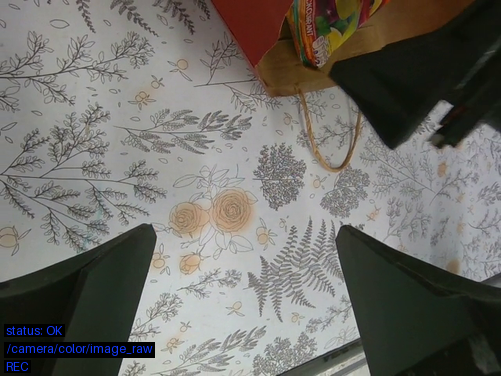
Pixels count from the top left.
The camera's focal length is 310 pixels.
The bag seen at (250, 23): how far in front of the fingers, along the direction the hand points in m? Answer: 0.101 m
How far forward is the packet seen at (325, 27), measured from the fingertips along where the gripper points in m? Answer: 0.186 m
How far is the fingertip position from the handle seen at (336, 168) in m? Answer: 0.204 m
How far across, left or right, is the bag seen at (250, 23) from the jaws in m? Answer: 0.003 m to the right
